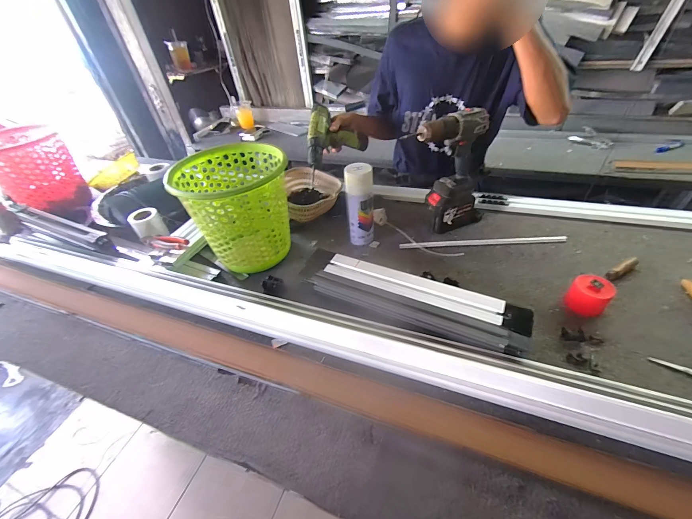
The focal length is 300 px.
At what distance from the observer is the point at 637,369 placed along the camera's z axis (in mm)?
506

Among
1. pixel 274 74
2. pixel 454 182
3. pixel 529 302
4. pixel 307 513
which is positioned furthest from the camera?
pixel 274 74

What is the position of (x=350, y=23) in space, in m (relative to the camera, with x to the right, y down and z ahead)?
(0.021, -1.169, 1.502)

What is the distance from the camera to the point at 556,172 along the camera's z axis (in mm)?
1247

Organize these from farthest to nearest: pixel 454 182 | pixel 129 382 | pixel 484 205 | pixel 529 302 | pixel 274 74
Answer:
1. pixel 274 74
2. pixel 484 205
3. pixel 454 182
4. pixel 529 302
5. pixel 129 382

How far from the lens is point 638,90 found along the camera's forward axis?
1275 mm

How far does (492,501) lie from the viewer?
1.307ft

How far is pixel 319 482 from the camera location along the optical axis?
0.432m

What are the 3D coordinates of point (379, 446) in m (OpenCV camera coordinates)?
(0.051, 0.282, 0.457)

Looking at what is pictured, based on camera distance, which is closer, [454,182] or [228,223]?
[228,223]

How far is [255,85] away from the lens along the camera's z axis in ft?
6.162

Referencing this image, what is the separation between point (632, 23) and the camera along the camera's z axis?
114.6cm

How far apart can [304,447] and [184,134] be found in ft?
6.089

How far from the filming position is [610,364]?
0.518 meters

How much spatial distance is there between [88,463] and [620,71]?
2747 mm

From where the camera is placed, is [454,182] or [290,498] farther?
[290,498]

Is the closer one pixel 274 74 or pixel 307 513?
pixel 307 513

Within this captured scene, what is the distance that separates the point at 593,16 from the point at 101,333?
186.3 cm

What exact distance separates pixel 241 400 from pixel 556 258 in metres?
0.740

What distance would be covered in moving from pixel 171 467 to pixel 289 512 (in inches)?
21.99

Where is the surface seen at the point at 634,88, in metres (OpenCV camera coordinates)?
(1.213, -0.720, 1.276)

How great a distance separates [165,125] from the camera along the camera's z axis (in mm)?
2079

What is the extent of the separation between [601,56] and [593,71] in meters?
0.056
